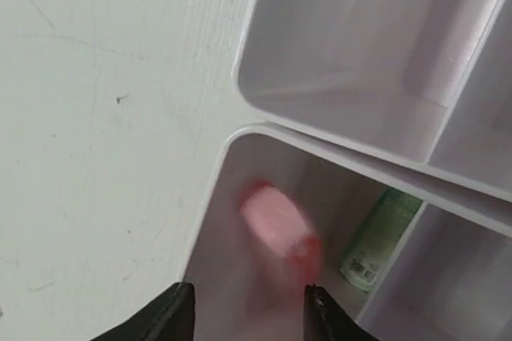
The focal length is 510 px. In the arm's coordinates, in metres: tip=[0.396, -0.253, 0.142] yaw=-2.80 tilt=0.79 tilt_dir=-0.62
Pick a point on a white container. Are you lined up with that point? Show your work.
White container: pixel (506, 60)
Where the gripper would land if it went straight down: (375, 220)
Gap right in the picture: about 0.052 m
Gap up in the picture: about 0.071 m
Picture right, in the arm's axes = (cos(yaw), sin(yaw)) = (cos(-2.80), sin(-2.80)) = (-0.942, -0.335)
Picture up, in the arm's axes = (-sin(yaw), cos(yaw)) = (0.335, -0.942)
Move = gap right * picture right + gap up * picture up = 0.052 * (-0.942, -0.335) + 0.071 * (0.335, -0.942) = (-0.025, -0.084) m
Target = tip + move = (0.396, -0.253) + (-0.025, -0.084) = (0.371, -0.337) m
Length of the move = sqrt((-0.025)^2 + (-0.084)^2) = 0.088 m
Lined up (within 0.02 m)? 0.088 >= 0.02, so no
